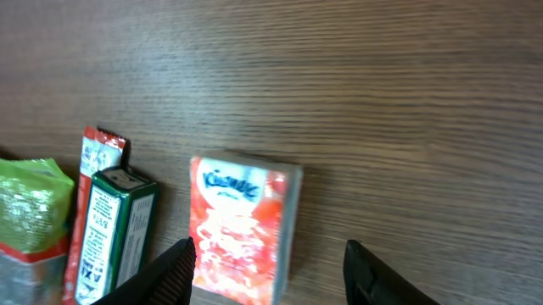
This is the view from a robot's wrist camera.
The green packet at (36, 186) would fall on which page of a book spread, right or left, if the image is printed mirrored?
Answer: right
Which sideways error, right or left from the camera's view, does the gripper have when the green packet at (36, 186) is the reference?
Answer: right
